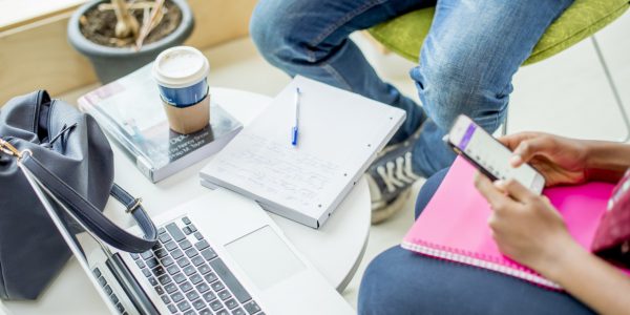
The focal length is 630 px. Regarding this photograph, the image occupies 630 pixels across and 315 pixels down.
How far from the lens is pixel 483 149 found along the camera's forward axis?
2.45 feet

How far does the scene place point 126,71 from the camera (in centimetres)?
151

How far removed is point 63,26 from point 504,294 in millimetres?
1299

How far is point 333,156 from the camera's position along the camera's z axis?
940 millimetres

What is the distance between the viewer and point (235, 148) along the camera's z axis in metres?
0.97

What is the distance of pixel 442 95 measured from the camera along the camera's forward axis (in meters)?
1.07

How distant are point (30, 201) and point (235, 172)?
0.92ft

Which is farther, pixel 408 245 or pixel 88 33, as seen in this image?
pixel 88 33

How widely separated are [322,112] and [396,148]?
372mm

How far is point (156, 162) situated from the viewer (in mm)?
961

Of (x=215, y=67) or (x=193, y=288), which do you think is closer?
(x=193, y=288)

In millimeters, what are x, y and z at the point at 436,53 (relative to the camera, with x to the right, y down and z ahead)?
(202, -174, 1056)

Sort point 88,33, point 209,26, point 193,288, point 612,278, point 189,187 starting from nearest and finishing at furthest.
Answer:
point 612,278 → point 193,288 → point 189,187 → point 88,33 → point 209,26

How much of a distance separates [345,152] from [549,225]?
329mm

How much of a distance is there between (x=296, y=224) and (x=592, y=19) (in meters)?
0.61

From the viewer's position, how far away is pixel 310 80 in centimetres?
107

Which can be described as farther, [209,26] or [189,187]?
[209,26]

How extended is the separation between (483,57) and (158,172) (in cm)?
54

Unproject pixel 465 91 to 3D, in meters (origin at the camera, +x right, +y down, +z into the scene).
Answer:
(0.25, -0.11, 1.05)

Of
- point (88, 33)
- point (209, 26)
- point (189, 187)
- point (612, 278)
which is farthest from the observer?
point (209, 26)

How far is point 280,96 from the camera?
1.05 meters

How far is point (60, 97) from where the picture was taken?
1.69 m

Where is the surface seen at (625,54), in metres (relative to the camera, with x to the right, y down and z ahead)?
(0.86, -0.29, 1.76)
